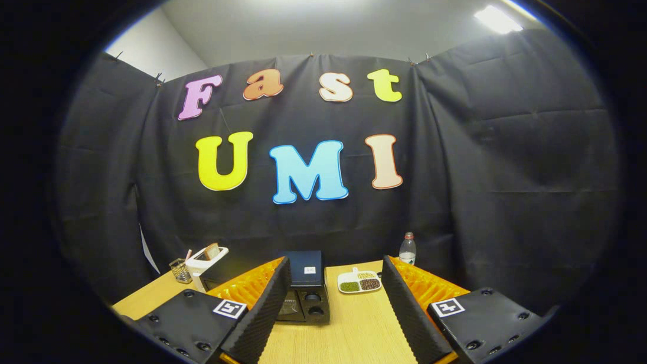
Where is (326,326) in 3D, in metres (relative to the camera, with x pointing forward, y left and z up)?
(0.372, 0.003, -0.435)

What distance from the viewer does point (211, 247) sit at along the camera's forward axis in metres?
0.619

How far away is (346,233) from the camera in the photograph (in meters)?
0.873

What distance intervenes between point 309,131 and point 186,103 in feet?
2.783

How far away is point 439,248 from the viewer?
774 millimetres

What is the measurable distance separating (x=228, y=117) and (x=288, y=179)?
0.519 metres

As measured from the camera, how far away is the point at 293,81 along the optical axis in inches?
37.94

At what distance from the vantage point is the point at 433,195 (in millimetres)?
842

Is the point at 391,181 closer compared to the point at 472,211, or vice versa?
the point at 472,211

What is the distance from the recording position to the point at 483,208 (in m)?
0.556

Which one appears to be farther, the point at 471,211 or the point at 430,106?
the point at 430,106

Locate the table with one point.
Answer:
[346,349]

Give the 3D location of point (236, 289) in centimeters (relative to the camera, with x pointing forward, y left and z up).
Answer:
(8.8, 5.3, -7.1)

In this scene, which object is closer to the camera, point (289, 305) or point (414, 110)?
point (289, 305)

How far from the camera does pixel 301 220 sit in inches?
33.92

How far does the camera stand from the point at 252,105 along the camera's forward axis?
91.7 cm

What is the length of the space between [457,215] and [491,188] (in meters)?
0.210

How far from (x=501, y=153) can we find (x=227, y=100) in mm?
1353
